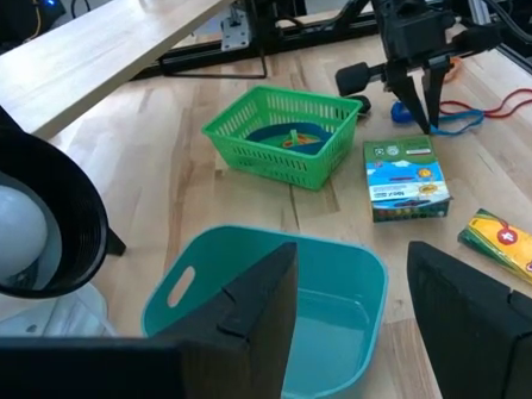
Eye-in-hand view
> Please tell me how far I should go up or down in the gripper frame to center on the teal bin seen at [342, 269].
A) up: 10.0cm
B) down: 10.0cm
B
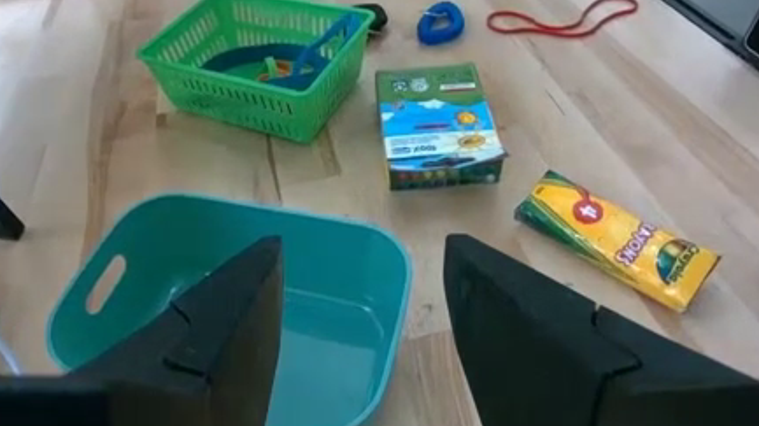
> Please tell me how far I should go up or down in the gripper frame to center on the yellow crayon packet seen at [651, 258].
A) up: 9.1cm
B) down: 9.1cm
B
